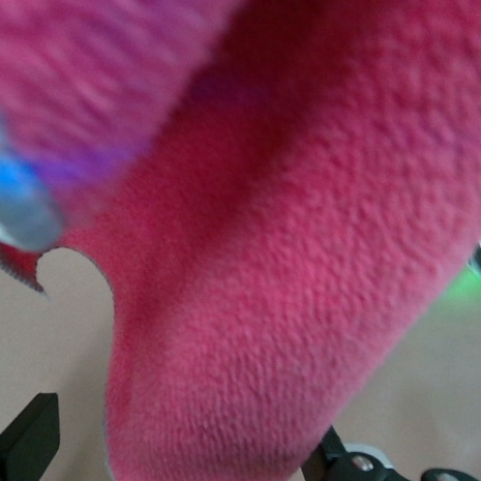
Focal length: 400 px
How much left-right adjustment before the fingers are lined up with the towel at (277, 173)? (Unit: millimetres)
Roughly 28 millimetres right for the towel at (277, 173).
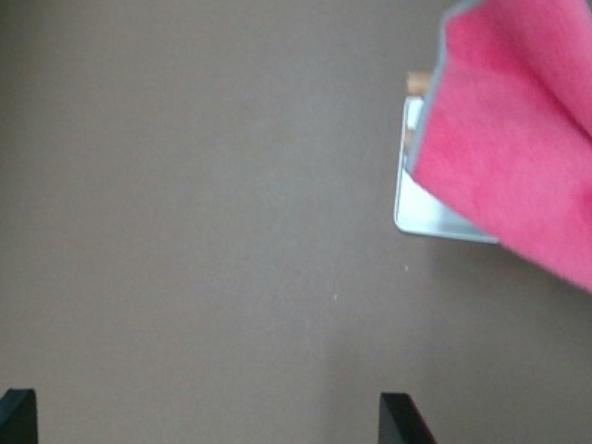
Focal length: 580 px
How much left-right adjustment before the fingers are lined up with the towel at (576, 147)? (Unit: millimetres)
Roughly 170 millimetres right for the towel at (576, 147).
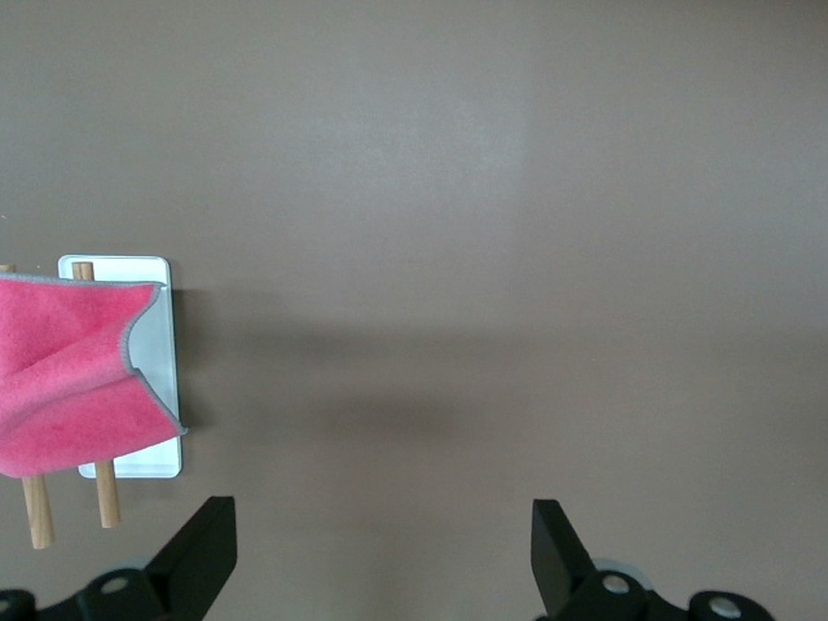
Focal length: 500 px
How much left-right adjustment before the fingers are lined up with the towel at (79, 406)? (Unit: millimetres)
Roughly 273 millimetres left for the towel at (79, 406).
